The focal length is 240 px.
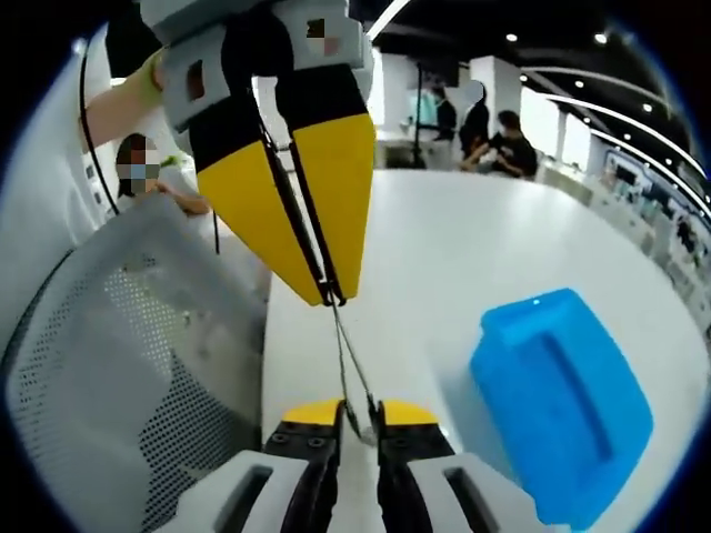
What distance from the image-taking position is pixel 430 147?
1.819 meters

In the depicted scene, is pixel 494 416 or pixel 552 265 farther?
pixel 552 265

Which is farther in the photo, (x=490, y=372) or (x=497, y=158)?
(x=497, y=158)

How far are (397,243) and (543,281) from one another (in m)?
0.215

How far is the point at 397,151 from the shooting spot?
220.4cm

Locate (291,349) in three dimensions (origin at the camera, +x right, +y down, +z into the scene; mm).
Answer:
(-56, 55, 188)

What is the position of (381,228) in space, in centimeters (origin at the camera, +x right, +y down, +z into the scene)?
(3.5, -8.6, 35.1)

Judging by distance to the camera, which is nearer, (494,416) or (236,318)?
(494,416)

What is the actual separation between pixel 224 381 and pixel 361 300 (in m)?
0.148

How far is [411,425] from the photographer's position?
0.077 metres

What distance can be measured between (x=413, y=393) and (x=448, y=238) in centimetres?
24.6

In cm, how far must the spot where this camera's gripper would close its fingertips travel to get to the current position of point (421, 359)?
7.0

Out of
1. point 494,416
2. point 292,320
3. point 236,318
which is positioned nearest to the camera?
point 494,416

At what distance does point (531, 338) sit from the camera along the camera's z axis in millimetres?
173

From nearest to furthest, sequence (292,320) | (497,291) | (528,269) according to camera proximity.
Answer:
(292,320) → (497,291) → (528,269)

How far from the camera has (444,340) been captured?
190mm

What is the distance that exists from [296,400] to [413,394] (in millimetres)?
85

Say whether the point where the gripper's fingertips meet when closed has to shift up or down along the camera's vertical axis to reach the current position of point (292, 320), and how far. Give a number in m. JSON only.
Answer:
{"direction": "up", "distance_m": 0.028}

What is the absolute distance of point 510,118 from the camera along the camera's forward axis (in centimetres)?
127.4

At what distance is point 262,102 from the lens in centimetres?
282.8

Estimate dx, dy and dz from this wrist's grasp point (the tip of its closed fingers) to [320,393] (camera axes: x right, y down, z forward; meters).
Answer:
(-0.032, 0.018, 0.032)

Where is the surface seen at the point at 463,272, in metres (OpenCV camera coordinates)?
(0.126, -0.014, 0.262)

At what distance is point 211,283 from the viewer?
6.97 inches

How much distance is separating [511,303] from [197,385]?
0.243 metres

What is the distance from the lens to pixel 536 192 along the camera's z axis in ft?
2.025

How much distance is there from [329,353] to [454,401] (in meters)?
0.106

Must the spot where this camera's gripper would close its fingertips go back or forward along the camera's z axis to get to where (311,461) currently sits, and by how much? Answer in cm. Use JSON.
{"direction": "back", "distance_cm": 7.4}
